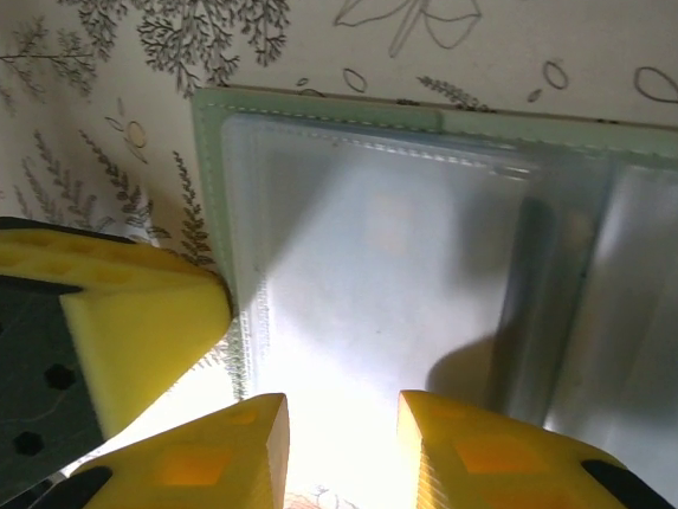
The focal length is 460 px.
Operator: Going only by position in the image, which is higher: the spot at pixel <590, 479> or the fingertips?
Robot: The fingertips.
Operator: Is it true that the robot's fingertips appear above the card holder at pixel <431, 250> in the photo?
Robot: No.
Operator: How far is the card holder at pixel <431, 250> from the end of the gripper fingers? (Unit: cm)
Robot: 3.8 cm.
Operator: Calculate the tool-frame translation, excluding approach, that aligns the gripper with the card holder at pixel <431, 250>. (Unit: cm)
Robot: Right: 1.6 cm / up: 3.4 cm.
